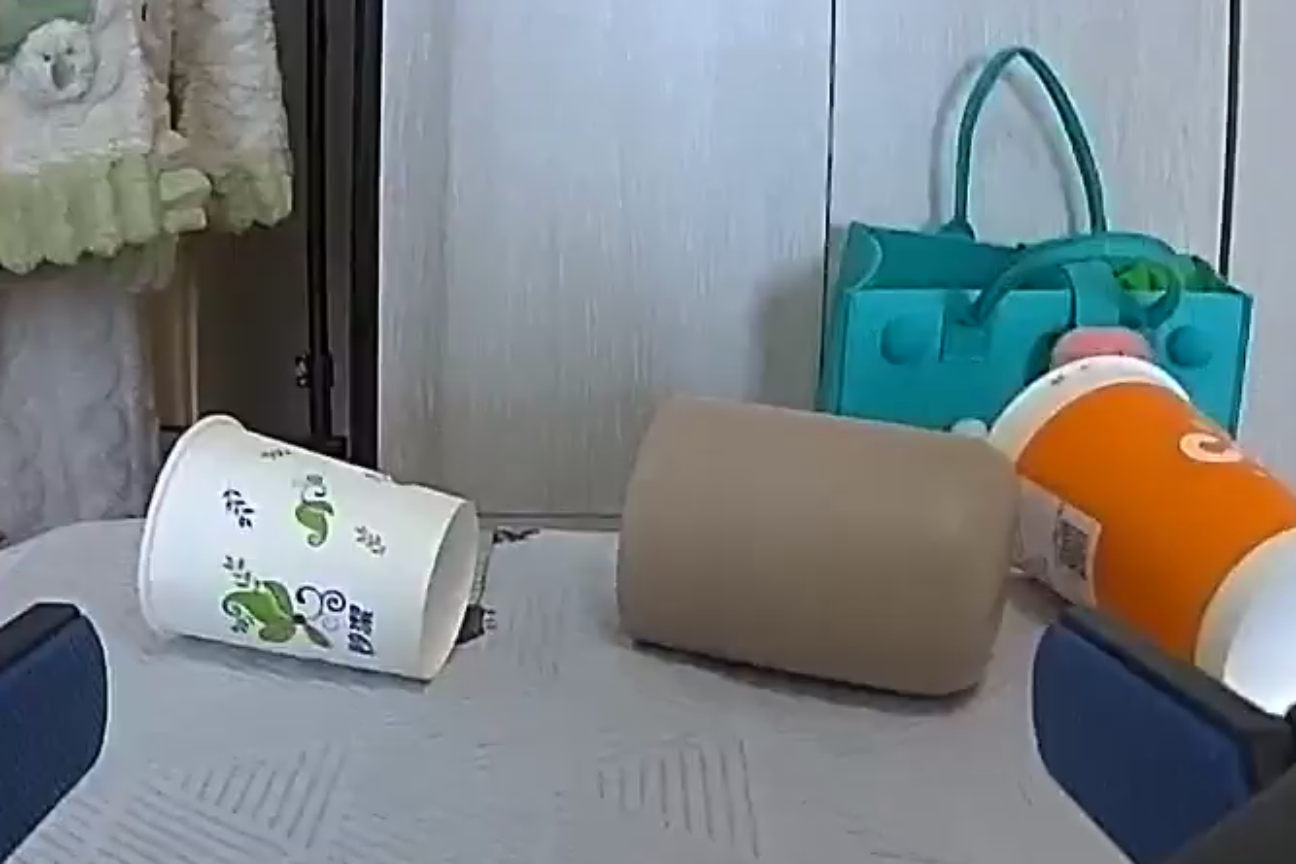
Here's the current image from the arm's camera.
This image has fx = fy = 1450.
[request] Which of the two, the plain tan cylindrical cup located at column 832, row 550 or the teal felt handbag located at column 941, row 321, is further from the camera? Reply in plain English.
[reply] The teal felt handbag is more distant.
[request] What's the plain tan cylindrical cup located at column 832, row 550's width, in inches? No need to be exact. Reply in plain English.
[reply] Around 3 inches across.
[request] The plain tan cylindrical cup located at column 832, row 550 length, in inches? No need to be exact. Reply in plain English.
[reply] Looks like 4 inches.
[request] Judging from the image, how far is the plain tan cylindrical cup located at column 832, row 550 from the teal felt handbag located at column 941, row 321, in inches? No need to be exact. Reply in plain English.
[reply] 22 inches or so.
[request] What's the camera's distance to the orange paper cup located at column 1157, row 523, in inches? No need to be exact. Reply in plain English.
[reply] 15 inches, roughly.
